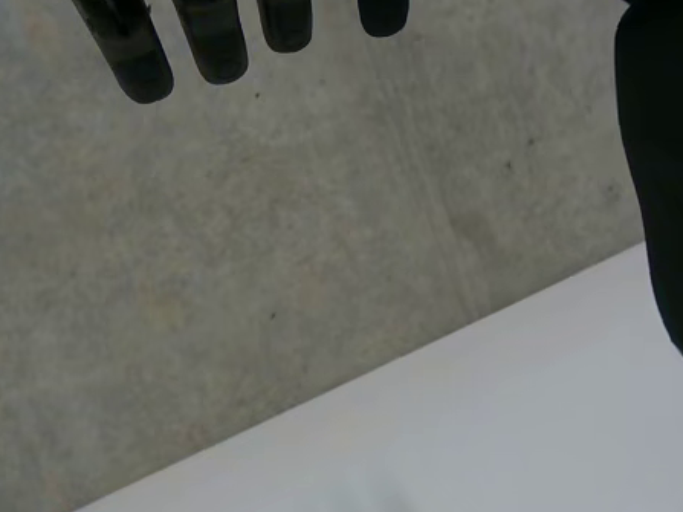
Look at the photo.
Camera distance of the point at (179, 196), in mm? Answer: 625mm
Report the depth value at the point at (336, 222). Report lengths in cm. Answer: 65.4cm
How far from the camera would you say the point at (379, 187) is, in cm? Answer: 65.8cm
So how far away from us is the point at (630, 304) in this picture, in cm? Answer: 54.3cm
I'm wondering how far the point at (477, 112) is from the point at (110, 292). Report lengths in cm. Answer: 43.4cm
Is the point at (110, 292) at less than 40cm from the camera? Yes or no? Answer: No
